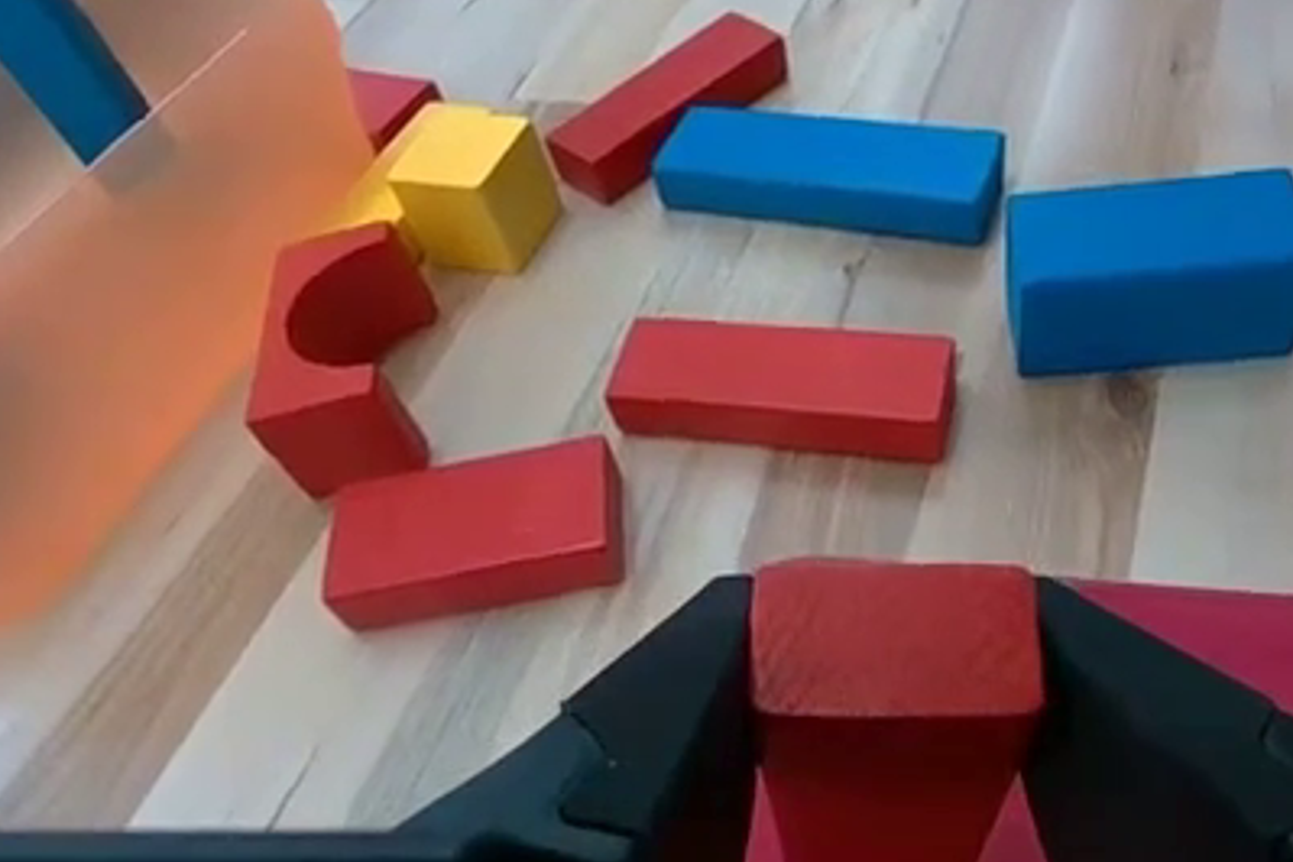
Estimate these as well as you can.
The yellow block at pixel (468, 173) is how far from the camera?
Approximately 26.8 cm
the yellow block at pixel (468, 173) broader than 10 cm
No
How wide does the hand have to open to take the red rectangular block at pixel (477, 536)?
Approximately 3.2 cm
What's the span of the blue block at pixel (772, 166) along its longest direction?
Approximately 9.1 cm
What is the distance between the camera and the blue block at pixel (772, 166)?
Approximately 27.6 cm
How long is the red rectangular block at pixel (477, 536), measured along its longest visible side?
Approximately 6.2 cm
